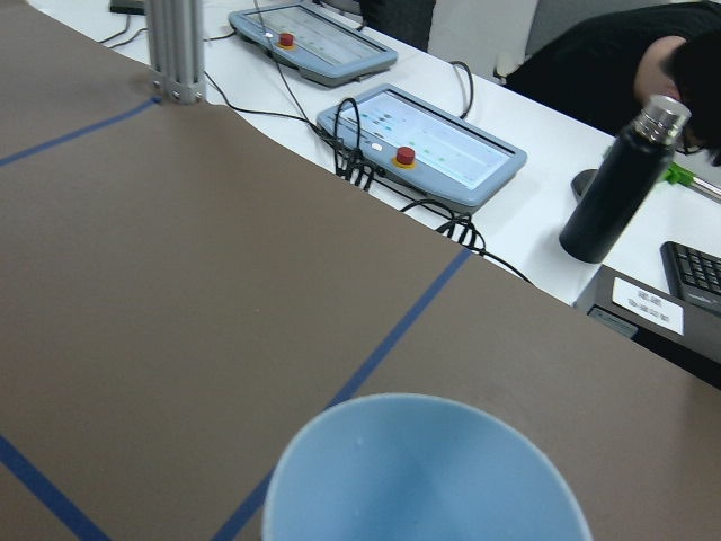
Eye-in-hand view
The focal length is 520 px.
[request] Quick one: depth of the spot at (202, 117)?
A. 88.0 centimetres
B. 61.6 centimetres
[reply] B.
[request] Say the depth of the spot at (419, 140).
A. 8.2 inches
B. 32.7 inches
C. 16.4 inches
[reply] B.
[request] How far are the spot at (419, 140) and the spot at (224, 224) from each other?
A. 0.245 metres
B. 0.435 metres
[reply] B.
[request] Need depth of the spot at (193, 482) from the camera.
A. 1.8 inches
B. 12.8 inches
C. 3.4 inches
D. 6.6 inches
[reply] B.
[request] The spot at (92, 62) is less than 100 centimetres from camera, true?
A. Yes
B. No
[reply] A.
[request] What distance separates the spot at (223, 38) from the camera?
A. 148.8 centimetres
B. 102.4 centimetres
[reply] B.
